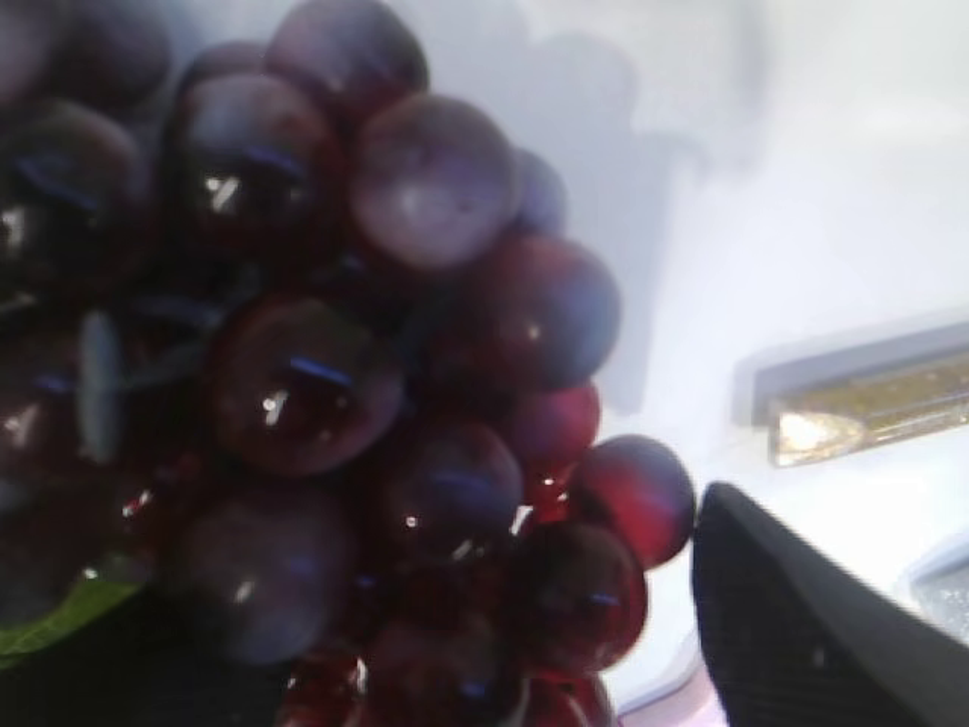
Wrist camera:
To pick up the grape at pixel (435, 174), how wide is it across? 1.7 cm
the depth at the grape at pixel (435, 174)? 7.1 cm
